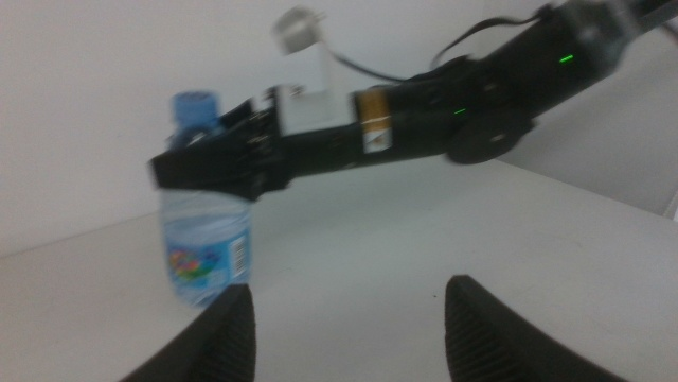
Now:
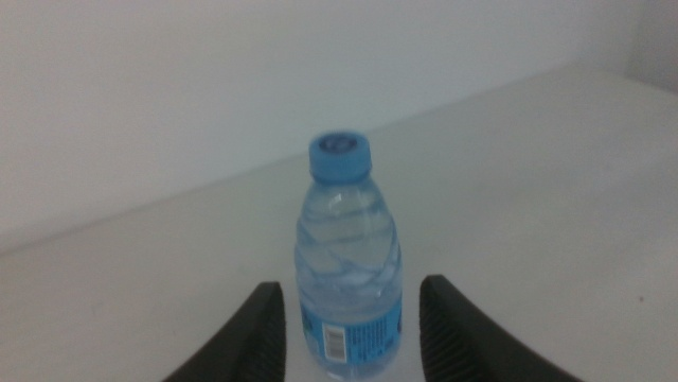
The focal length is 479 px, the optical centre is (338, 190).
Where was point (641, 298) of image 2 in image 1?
[438, 296]
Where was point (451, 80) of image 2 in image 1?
hidden
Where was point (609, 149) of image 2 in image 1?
[438, 196]
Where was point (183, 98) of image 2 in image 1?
[78, 150]
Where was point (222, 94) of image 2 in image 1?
[114, 148]
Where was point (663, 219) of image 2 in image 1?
[466, 243]
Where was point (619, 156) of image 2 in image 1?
[444, 201]
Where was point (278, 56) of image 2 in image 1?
[165, 118]
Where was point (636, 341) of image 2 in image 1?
[428, 323]
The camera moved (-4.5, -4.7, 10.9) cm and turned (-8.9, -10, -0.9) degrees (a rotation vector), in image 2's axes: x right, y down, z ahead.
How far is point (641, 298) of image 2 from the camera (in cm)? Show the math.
In image 1: (438, 296)
Lens distortion: small
Without the rotation = (438, 296) rotated by (8.9, 10, 0.9) degrees = (525, 226)
Disparity in x = 525 - 641 = -116 px
Pixels from centre = 525 - 338 = 187 px
Depth = (focal length * move right - pixels from centre * move ahead) / disparity = (479 * (-4.5) - 187 * 10.9) / (-116) = (-2155.5 - 2038.3) / (-116) = -4193.8 / (-116) = 36.2 cm
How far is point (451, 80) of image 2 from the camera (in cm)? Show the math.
In image 1: hidden, so can't triangulate
Estimated depth ≈ 63.9 cm
